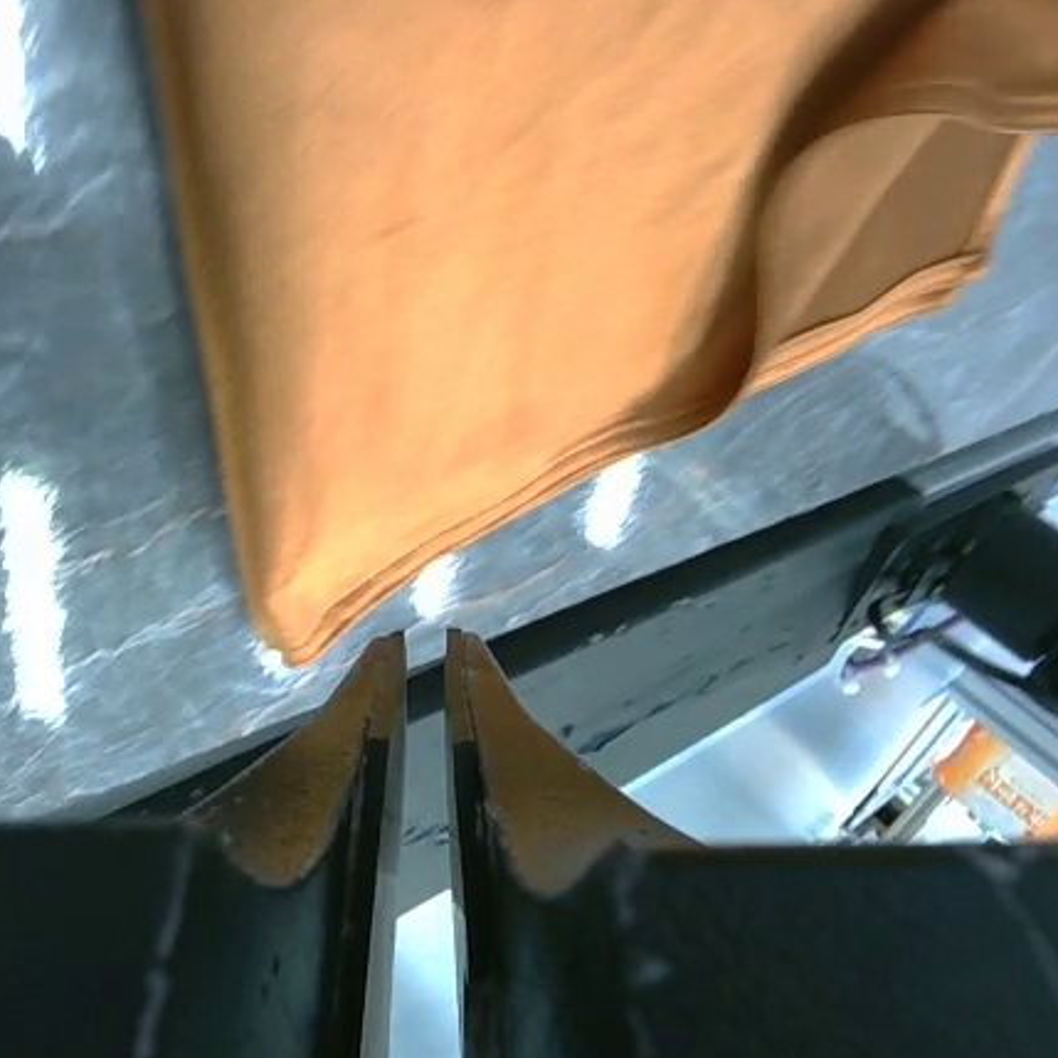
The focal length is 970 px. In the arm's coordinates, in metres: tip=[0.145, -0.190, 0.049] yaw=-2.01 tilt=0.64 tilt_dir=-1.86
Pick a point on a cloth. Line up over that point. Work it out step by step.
Cloth: at (526, 198)
Where the gripper would land: (288, 507)
Error right in the image: about 0.053 m
Error up in the image: about 0.043 m
Image right, in the arm's axes = (cos(yaw), sin(yaw)) = (cos(-2.01), sin(-2.01)) = (-0.425, -0.905)
Image up, in the arm's axes = (-sin(yaw), cos(yaw)) = (0.905, -0.425)
Move = error right * image right + error up * image up = 0.053 * (-0.425, -0.905) + 0.043 * (0.905, -0.425) = (0.016, -0.066) m
New position = tip + move = (0.145, -0.190) + (0.016, -0.066) = (0.161, -0.256) m
Length of the move = sqrt(0.016^2 + (-0.066)^2) = 0.068 m
Lined up already (within 0.02 m)? 0.068 >= 0.02, so no
